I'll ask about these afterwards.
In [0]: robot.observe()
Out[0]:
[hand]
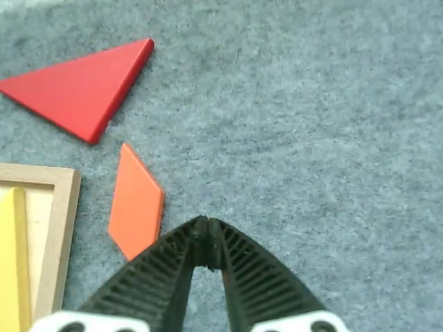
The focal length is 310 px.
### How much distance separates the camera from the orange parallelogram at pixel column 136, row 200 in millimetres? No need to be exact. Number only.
172

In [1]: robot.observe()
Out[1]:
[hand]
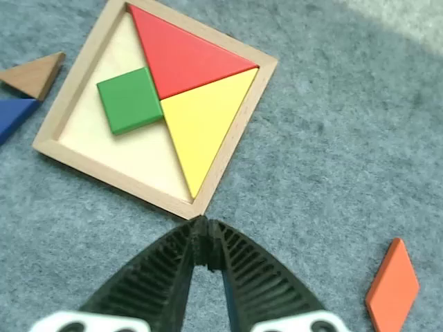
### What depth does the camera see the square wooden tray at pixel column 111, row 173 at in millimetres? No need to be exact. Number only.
202

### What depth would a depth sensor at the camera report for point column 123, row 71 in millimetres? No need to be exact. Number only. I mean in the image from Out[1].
213

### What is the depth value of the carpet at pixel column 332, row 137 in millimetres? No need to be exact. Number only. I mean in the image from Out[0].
175

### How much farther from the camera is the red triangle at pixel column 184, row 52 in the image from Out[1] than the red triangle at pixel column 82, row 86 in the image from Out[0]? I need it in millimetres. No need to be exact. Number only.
28

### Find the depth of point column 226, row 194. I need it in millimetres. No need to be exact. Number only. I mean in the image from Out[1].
211

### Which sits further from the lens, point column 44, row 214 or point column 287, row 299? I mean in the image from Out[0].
point column 44, row 214

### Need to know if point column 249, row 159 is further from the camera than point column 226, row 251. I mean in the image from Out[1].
yes

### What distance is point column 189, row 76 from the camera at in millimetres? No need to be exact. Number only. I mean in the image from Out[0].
183

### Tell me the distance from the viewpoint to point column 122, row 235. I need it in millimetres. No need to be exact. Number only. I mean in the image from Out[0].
169

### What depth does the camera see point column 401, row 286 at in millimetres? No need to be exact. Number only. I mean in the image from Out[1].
203

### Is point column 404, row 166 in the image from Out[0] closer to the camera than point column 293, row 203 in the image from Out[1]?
yes

